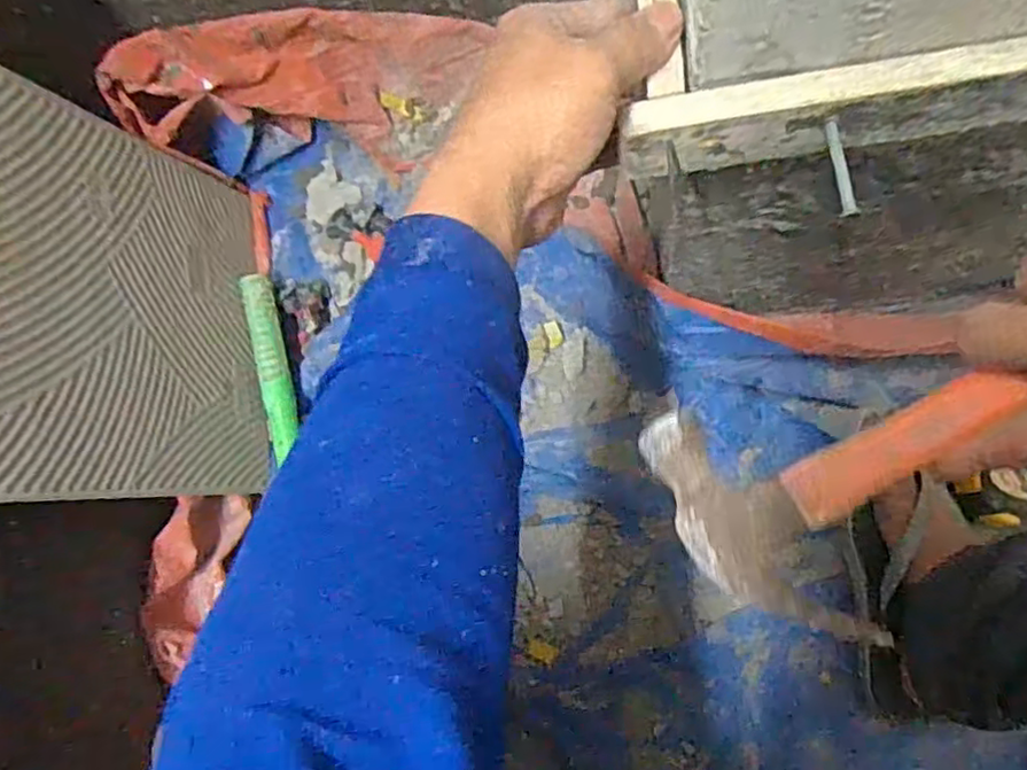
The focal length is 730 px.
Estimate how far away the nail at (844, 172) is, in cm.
32.5
